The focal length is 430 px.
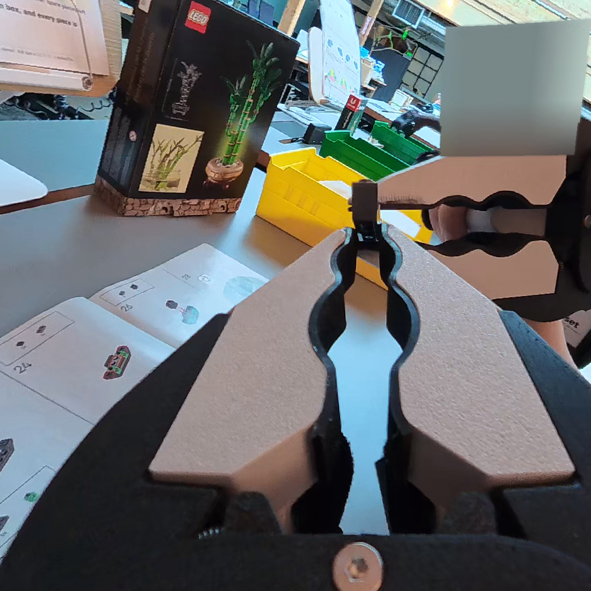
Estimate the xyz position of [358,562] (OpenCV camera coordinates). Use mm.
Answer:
(8, 32, 54)

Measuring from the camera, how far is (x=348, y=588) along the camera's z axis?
5.3 centimetres

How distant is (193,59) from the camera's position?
483 millimetres

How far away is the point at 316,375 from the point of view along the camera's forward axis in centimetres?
8.2

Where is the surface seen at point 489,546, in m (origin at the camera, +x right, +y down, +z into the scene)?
(0.024, 0.030, 0.051)

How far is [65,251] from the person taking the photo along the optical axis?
0.460m

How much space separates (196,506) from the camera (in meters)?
0.066

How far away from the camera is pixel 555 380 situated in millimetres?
72

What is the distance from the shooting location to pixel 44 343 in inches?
14.02

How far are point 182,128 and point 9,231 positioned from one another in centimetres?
20.4

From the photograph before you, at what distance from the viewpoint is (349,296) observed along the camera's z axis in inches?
24.42

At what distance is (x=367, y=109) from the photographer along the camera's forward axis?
1.985 metres

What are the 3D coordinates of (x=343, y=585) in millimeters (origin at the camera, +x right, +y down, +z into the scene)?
(6, 34, 53)
